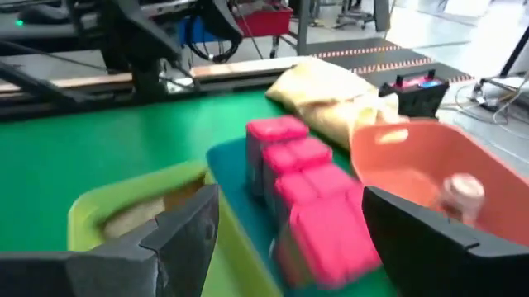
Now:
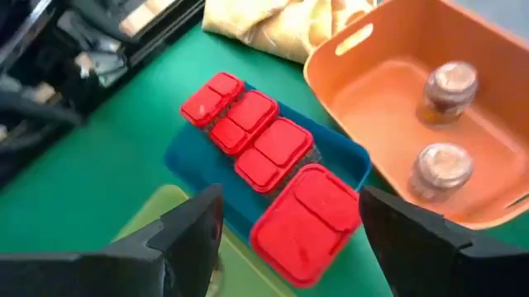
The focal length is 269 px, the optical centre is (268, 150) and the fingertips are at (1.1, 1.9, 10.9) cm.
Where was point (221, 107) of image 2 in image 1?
[284, 136]
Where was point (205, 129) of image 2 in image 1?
[261, 145]
